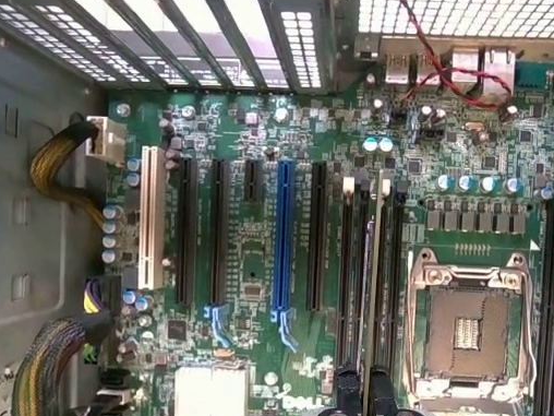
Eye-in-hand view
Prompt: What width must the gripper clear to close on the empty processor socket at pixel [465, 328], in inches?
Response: About 1.9 in

